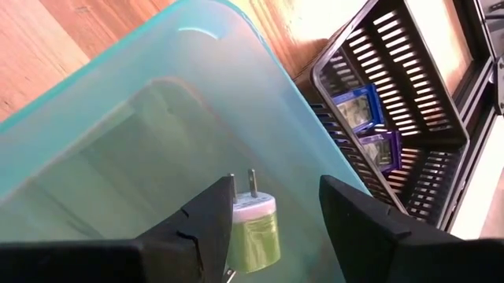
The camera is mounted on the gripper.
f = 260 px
In the wrist camera view, aligning the jaws with the black basket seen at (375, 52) takes a move of 3.3 inches right and 2.0 inches up.
The black basket lies ahead of the gripper tips, along the gripper axis, by 4.7 inches.
